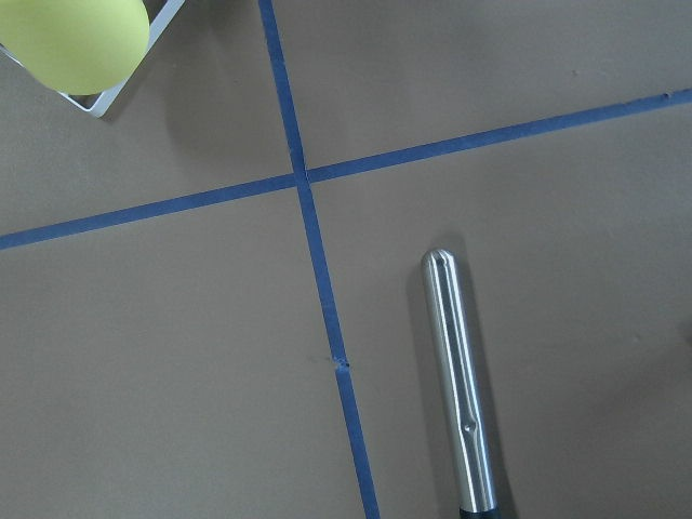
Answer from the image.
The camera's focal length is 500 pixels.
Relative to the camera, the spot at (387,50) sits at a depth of 36.1 cm.
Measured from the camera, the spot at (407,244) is 35.7 cm away.
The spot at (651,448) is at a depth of 34.8 cm.
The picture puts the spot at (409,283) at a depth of 35.6 cm.
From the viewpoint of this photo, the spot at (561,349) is 35.2 cm away.
